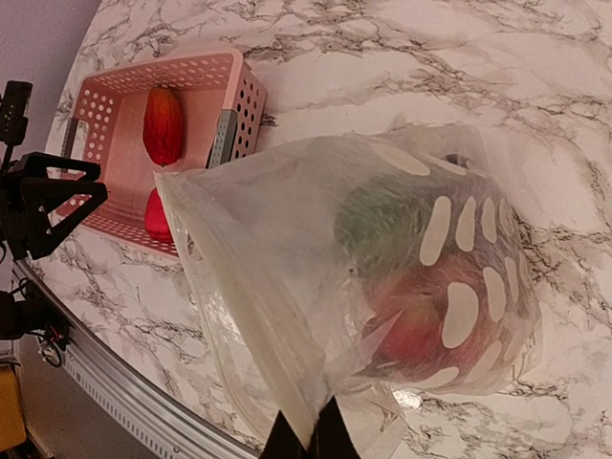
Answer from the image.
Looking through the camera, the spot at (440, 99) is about 29 centimetres away.
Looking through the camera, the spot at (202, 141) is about 38 centimetres away.
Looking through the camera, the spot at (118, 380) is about 44 centimetres away.
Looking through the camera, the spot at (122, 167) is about 44 centimetres away.
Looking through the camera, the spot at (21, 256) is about 21 centimetres away.
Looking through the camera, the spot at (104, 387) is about 45 centimetres away.
